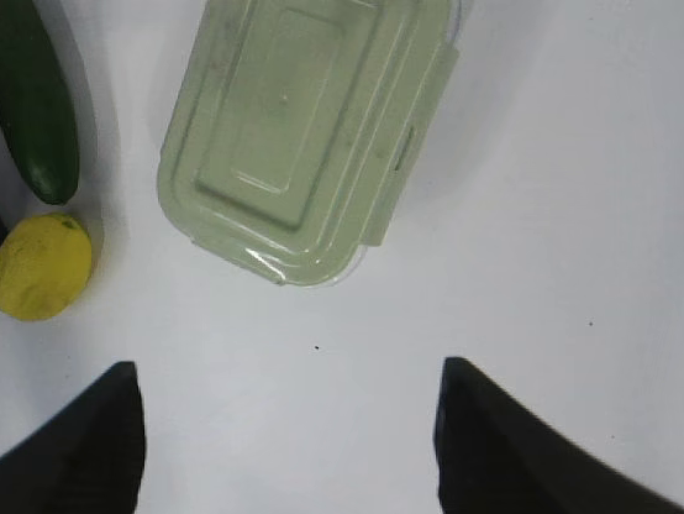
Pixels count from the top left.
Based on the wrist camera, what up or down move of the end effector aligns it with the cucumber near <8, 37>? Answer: 0.053 metres up
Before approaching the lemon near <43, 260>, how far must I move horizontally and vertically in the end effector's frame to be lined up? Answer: 0.126 metres left, 0.055 metres down
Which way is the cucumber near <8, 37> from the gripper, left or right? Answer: Left
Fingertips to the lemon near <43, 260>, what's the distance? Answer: Approximately 0.245 metres
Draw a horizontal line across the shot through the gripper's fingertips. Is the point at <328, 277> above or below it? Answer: Above
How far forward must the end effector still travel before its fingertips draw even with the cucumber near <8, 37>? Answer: Approximately 0.250 metres
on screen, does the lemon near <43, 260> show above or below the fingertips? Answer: Above
